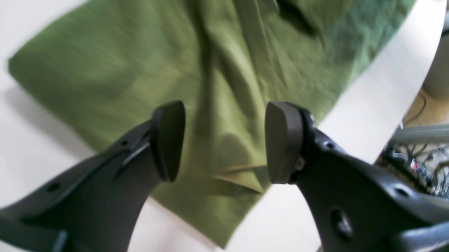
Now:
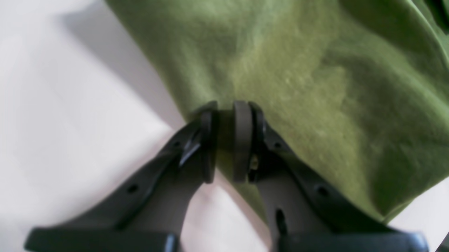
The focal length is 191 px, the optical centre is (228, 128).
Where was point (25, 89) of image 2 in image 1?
out of view
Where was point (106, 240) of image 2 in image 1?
on the gripper
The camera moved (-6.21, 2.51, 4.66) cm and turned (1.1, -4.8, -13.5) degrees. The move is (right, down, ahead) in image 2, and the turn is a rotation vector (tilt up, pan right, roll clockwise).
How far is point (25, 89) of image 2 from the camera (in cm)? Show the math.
Same point in image 1: out of view, so can't triangulate
Depth ≈ 11.0 cm
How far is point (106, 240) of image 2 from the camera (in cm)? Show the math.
Same point in image 1: it moves with the camera, so can't triangulate
Depth ≈ 4.0 cm
